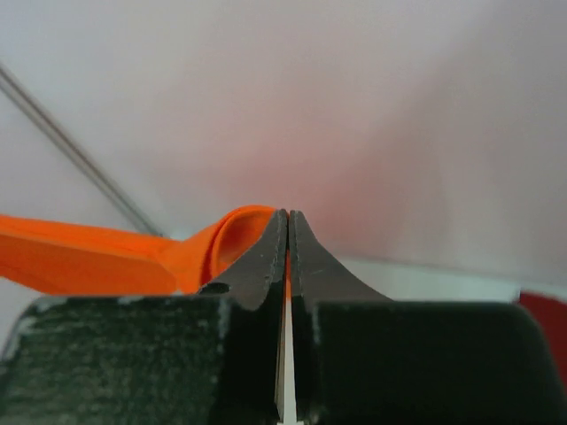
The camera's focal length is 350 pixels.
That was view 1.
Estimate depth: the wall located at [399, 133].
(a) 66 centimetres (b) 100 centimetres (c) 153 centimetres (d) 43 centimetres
(d) 43 centimetres
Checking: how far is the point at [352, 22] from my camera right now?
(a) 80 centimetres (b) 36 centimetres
(b) 36 centimetres
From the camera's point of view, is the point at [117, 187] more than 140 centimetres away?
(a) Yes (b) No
(b) No
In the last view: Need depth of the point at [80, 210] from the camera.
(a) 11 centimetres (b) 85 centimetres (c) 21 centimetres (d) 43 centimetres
(b) 85 centimetres
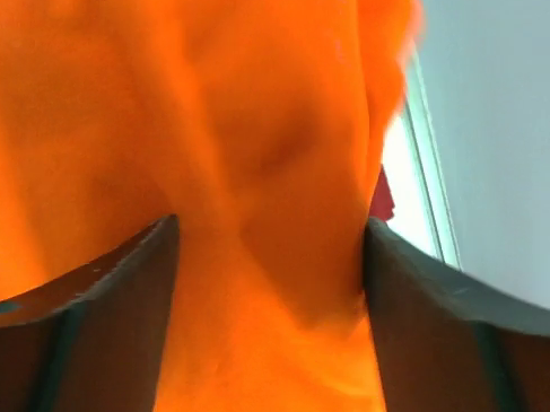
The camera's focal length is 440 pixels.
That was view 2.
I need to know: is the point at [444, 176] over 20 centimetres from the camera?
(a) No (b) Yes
(b) Yes
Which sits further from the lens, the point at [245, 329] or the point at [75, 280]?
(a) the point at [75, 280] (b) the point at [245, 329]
(b) the point at [245, 329]
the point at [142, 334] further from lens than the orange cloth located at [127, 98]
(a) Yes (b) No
(b) No
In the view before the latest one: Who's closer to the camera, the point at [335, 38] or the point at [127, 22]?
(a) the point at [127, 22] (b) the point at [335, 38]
(b) the point at [335, 38]
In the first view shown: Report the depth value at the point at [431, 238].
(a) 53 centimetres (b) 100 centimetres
(a) 53 centimetres
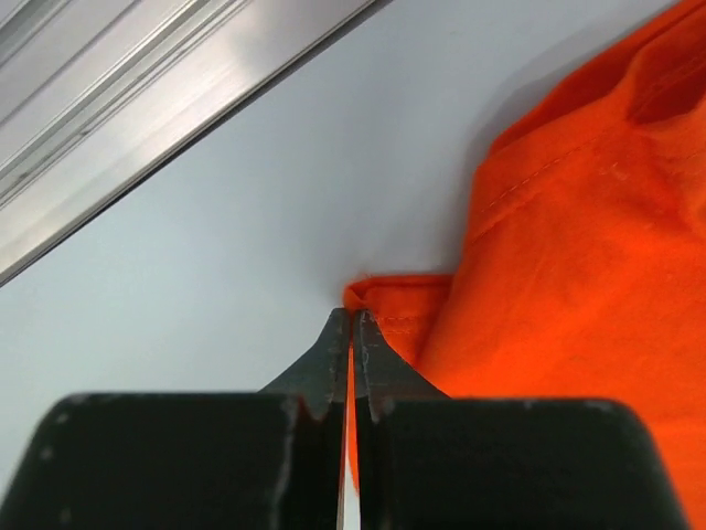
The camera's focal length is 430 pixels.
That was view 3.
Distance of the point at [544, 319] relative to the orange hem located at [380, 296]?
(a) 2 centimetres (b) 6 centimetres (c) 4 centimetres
(b) 6 centimetres
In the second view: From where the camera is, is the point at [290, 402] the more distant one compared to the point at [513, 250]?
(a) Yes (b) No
(b) No
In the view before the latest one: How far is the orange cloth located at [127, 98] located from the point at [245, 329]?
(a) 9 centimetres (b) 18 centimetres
(a) 9 centimetres
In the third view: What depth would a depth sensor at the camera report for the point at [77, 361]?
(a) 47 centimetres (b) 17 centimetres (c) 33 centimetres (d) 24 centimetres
(b) 17 centimetres
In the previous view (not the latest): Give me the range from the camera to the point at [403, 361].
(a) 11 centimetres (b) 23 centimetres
(a) 11 centimetres
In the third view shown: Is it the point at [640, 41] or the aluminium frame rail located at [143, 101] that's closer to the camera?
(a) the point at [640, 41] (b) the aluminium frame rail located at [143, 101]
(a) the point at [640, 41]
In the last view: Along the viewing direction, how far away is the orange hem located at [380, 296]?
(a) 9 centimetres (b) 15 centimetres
(b) 15 centimetres
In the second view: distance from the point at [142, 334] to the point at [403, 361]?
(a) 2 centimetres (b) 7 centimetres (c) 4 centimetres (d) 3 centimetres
(b) 7 centimetres
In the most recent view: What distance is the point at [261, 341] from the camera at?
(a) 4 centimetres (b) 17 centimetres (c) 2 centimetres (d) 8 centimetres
(b) 17 centimetres
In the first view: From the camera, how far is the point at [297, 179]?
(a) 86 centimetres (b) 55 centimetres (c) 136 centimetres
(b) 55 centimetres
